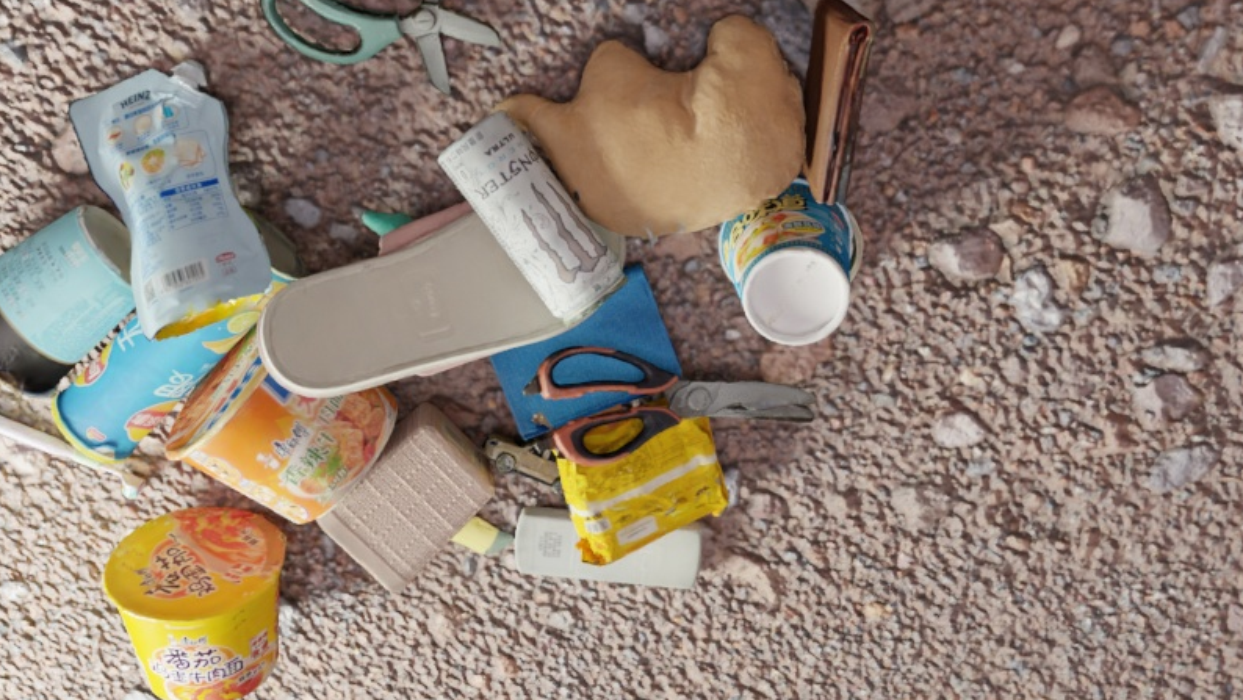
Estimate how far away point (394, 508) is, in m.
1.056
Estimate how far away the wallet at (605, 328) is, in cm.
107.9
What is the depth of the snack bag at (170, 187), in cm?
100.7
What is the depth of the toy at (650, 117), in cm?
98.9
